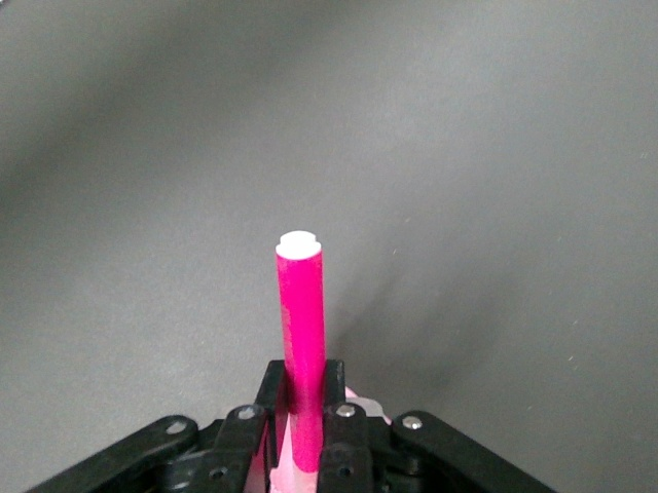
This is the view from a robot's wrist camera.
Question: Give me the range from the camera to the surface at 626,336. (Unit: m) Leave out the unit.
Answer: 0.308

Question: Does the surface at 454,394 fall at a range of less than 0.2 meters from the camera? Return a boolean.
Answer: False

